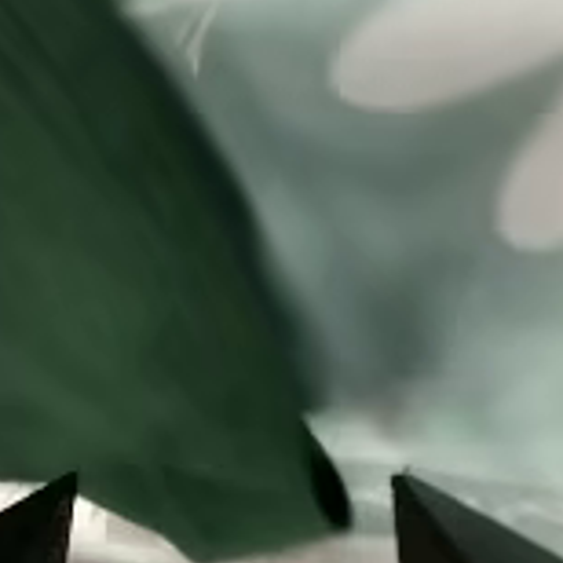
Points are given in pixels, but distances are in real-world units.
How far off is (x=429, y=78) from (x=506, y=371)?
0.075 meters

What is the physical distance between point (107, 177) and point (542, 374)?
3.91 inches

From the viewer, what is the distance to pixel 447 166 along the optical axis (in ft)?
0.470

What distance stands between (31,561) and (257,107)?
94 millimetres

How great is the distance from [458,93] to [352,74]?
0.017 meters

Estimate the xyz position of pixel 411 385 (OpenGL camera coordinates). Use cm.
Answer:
(3.0, -2.4, -19.5)

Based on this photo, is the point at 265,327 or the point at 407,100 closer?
the point at 407,100

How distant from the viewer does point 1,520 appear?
0.517 ft

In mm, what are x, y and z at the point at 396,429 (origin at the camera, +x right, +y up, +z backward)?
(29, -37, -212)

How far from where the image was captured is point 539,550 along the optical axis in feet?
0.494

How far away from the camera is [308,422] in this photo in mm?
221

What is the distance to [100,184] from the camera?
173 mm

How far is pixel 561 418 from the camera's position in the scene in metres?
0.189

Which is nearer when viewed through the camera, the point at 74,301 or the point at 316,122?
the point at 316,122

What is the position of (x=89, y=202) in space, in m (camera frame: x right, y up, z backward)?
(-0.041, 0.017, -0.179)

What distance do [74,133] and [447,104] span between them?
7.3 centimetres

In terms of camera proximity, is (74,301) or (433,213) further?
(74,301)

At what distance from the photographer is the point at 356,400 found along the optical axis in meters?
0.207

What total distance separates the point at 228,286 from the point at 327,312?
0.023 metres

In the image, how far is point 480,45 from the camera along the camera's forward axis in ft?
0.412

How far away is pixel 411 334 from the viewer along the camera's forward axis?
18.1 cm
